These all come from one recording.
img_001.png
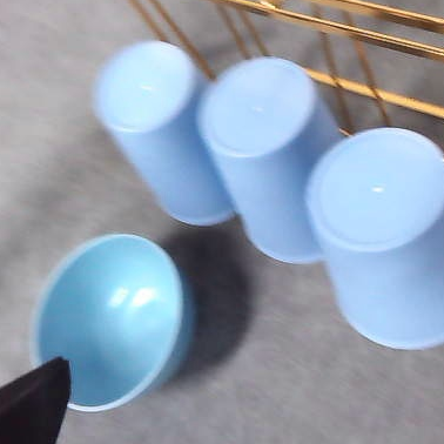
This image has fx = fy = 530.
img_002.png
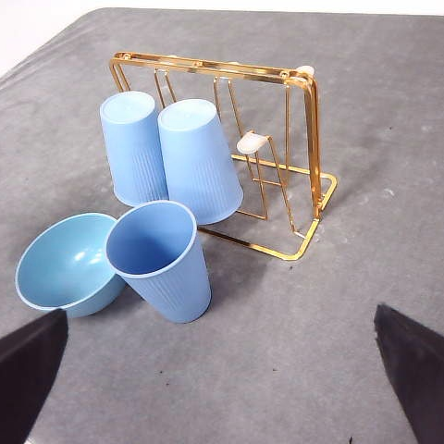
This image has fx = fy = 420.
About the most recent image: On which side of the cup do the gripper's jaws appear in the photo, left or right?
Right
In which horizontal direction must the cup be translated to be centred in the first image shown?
Left
